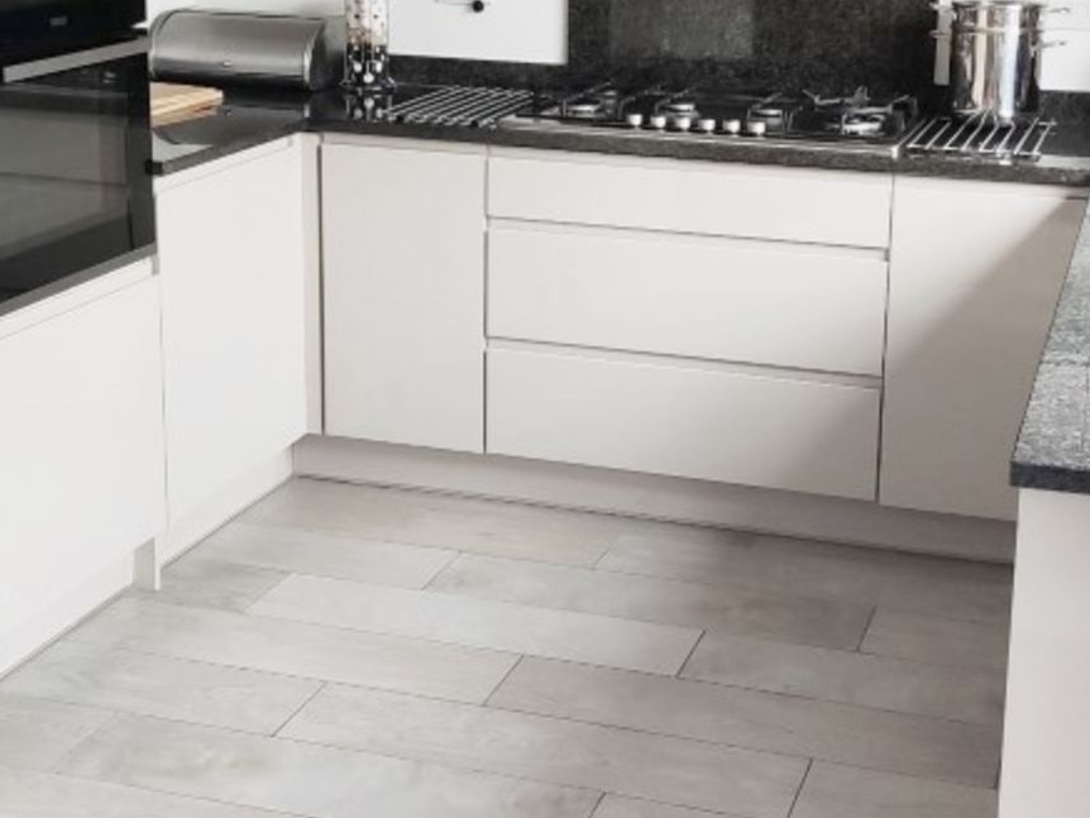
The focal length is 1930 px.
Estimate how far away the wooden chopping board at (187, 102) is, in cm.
420.3
